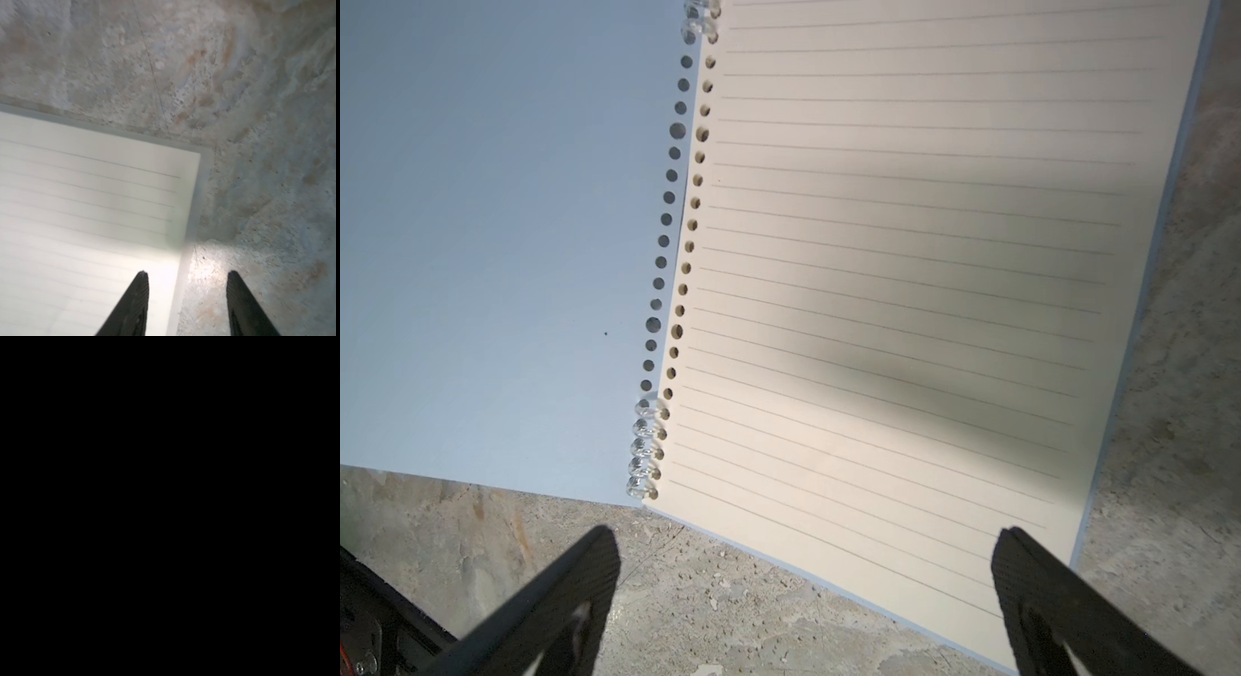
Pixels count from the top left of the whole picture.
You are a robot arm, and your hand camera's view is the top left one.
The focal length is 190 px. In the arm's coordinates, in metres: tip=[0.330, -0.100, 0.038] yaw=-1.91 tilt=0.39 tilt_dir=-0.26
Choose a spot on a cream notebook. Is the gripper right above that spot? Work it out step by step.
Cream notebook: at (37, 203)
Going straight down, the gripper lands at: (189, 248)
Error right in the image ≈ -0.098 m
Error up in the image ≈ 0.028 m
Image right, in the arm's axes = (cos(yaw), sin(yaw)) = (cos(-1.91), sin(-1.91)) = (-0.333, -0.943)
Image up, in the arm's axes = (-sin(yaw), cos(yaw)) = (0.943, -0.333)
Move = error right · image right + error up · image up = -0.098 · (-0.333, -0.943) + 0.028 · (0.943, -0.333) = (0.059, 0.083) m
New position = tip + move = (0.330, -0.100) + (0.059, 0.083) = (0.389, -0.017) m
Length of the move = √(0.059² + 0.083²) = 0.102 m
Lined up (within 0.02 m)? 0.102 ≥ 0.02, so no
